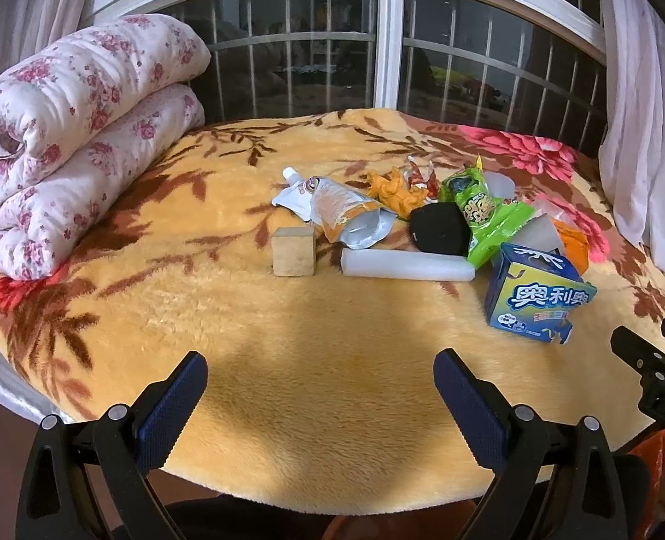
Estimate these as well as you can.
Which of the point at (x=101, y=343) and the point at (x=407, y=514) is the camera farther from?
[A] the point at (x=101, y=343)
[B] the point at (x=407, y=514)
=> [A] the point at (x=101, y=343)
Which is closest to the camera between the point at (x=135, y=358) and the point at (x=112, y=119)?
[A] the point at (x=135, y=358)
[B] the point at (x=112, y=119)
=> [A] the point at (x=135, y=358)
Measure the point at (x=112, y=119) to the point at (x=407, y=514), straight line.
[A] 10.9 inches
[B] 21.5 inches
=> [B] 21.5 inches
